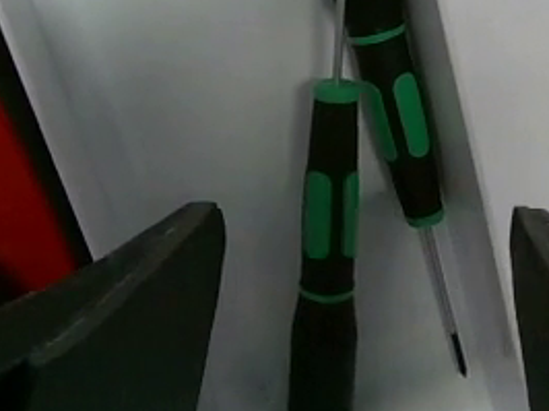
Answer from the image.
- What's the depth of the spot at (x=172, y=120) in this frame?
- 19.0 cm.
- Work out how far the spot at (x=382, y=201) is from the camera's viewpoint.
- 20.4 cm.
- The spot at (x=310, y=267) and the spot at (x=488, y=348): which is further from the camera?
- The spot at (x=488, y=348).
